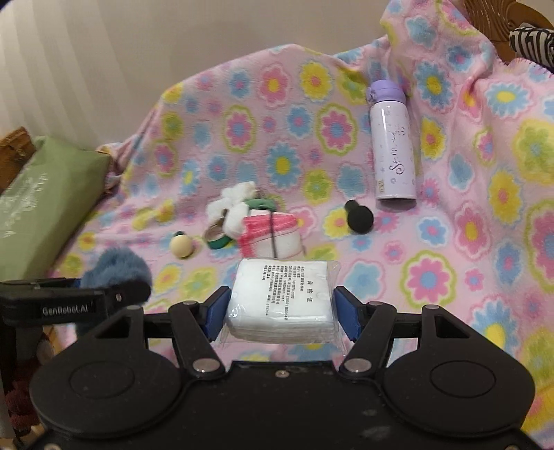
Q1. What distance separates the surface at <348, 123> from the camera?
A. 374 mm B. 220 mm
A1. A. 374 mm

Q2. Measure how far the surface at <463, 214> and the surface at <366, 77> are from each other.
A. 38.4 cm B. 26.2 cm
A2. B. 26.2 cm

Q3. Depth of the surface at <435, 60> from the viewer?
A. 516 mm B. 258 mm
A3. B. 258 mm

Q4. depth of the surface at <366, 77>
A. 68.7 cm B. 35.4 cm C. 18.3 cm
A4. B. 35.4 cm

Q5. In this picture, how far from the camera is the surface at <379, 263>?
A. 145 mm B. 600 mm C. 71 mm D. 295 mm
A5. D. 295 mm

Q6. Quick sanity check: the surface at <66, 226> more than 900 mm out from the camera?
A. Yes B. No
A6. B. No

